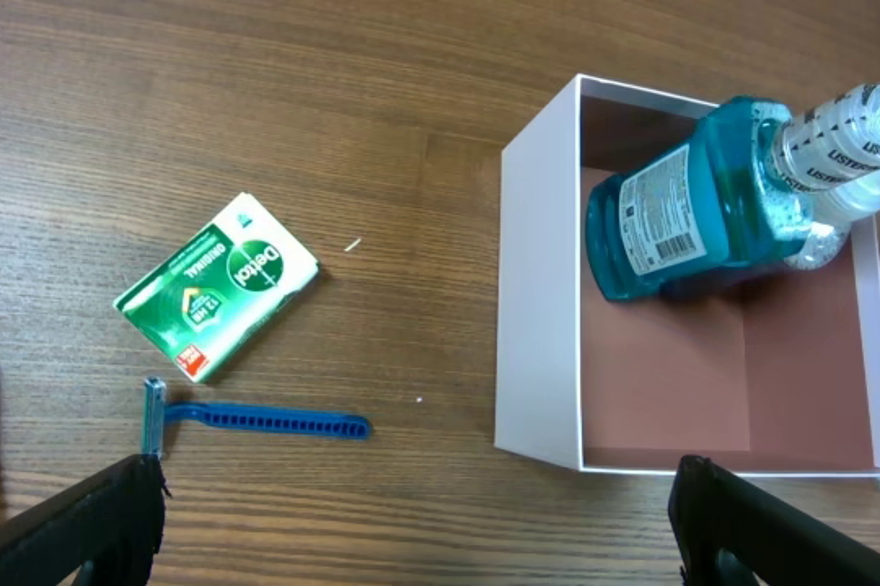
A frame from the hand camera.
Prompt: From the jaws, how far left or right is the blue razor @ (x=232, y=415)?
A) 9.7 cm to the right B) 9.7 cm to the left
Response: B)

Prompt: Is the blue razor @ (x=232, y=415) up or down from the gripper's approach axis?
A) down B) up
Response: A)

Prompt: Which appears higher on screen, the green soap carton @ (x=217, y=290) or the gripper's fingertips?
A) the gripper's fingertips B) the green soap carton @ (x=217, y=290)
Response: B)

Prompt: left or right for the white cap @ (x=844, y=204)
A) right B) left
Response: A)

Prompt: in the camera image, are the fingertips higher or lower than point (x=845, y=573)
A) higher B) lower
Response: A)

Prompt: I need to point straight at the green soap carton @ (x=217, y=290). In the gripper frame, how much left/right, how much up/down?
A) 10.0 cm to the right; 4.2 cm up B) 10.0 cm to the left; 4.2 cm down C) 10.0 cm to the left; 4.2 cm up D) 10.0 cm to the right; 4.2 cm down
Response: B)

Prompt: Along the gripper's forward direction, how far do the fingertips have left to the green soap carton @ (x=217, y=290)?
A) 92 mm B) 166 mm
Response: B)

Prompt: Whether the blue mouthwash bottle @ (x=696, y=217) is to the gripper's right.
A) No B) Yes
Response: B)

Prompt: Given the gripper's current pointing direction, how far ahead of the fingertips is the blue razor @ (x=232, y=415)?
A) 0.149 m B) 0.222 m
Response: A)

